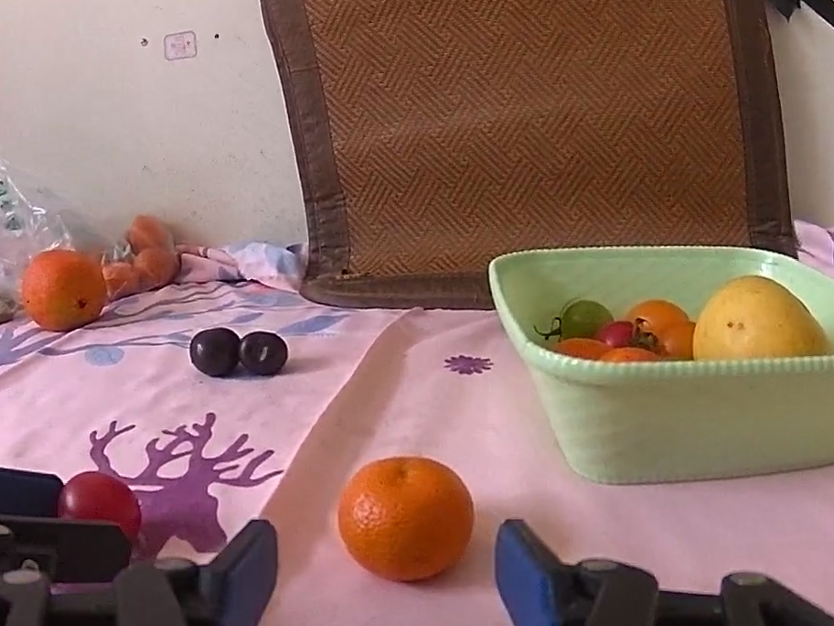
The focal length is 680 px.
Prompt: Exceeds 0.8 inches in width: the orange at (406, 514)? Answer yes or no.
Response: yes

